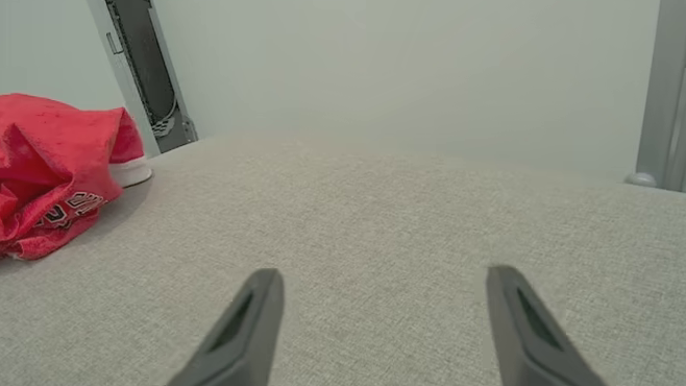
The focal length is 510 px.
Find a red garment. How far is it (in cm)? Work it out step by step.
Location: (29, 152)
Endpoints: (28, 95), (43, 256)
Size in the image = √((43 - 28)² + (256 - 95)²) = 162 px
Real size ≈ 13.6 cm
Depth = focal length × real size / size in the image = 510 × 13.6 / 162 = 42.8 cm
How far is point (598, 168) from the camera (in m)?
0.71
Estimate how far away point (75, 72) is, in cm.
86.9
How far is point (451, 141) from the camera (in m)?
0.84
